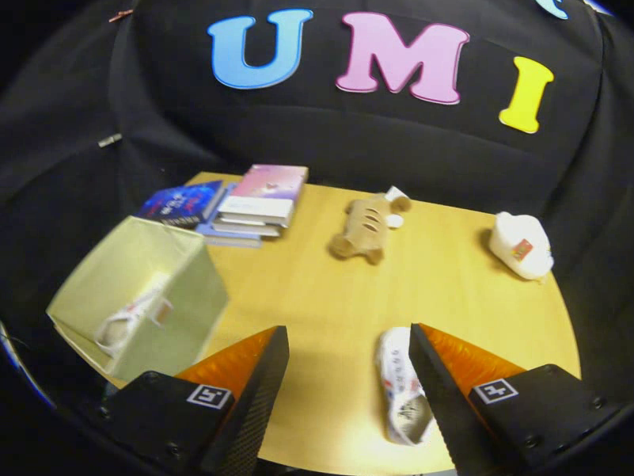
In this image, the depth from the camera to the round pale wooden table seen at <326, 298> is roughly 18 inches.
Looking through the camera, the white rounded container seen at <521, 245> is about 17 inches away.
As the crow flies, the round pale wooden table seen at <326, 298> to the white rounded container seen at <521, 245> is 17 inches.
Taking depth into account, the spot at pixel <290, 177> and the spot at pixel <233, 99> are 15 inches apart.
